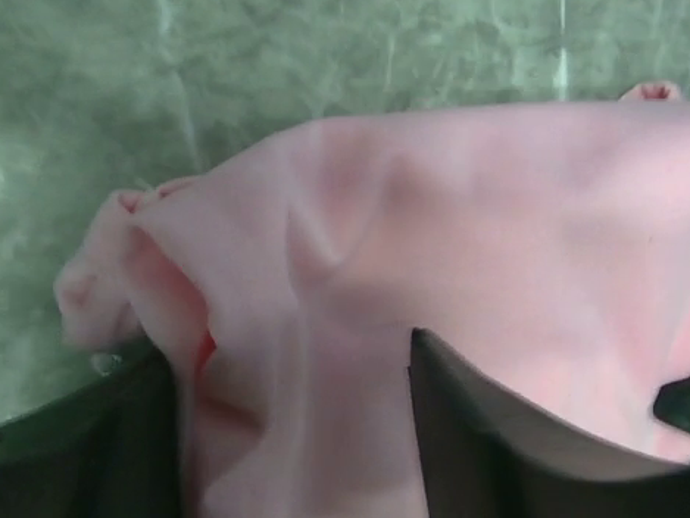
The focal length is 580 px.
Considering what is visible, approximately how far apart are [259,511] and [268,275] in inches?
2.19

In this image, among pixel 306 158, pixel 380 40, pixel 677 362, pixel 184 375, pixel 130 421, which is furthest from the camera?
pixel 677 362

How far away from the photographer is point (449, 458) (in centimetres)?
9.8

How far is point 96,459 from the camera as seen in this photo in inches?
3.03

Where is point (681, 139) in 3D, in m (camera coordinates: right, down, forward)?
(0.110, -0.039, 0.189)

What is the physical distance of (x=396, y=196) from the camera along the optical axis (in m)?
0.155

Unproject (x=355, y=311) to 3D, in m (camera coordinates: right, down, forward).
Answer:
(0.003, 0.014, 0.154)

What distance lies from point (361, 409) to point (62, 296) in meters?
0.080

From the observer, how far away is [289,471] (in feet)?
0.462

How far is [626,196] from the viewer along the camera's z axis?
18.2cm

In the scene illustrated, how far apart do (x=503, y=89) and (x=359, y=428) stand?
0.379ft

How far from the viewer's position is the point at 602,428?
0.198 meters

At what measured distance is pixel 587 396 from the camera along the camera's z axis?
0.623ft

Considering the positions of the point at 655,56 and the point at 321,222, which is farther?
the point at 655,56

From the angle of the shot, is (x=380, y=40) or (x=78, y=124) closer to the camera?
(x=78, y=124)

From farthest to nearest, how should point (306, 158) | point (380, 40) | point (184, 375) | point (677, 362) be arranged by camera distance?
point (677, 362) → point (380, 40) → point (306, 158) → point (184, 375)

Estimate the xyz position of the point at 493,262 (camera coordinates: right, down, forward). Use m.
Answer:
(0.043, 0.001, 0.168)

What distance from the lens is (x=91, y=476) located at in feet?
0.246

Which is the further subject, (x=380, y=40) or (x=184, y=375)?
(x=380, y=40)

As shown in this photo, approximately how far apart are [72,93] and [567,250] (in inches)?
5.68

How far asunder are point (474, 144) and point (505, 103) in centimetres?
2.2

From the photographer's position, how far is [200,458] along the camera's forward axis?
5.22 inches

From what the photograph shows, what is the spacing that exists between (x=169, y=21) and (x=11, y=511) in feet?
0.394
